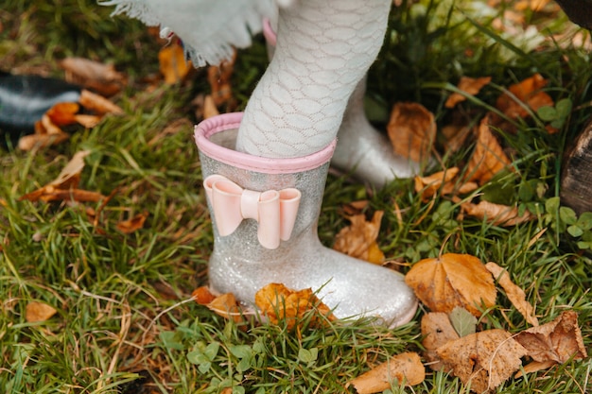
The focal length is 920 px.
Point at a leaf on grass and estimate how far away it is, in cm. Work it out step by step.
Pixel: (452, 283)
Opposite edges: (406, 276), (495, 290)
Size in the image = √((495 - 406)² + (290 - 276)²) = 90 px
Actual size ≈ 7.9 cm
Distance from the camera = focal length × actual size / size in the image = 920 × 7.9 / 90 = 80.8 cm
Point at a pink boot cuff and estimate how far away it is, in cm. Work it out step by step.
Pixel: (252, 160)
Opposite edges: (195, 133), (323, 163)
Size in the image = √((323 - 195)² + (163 - 133)²) = 131 px
Actual size ≈ 10.6 cm
Distance from the camera = focal length × actual size / size in the image = 920 × 10.6 / 131 = 74.4 cm
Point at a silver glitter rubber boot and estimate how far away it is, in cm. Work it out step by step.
Pixel: (284, 231)
Opposite edges: (195, 134), (395, 325)
Size in the image = √((395 - 195)² + (325 - 134)²) = 277 px
Actual size ≈ 23.7 cm
Distance from the camera = focal length × actual size / size in the image = 920 × 23.7 / 277 = 78.7 cm
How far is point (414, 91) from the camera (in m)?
0.993
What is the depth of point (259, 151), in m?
0.736
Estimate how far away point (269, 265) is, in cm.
80.2
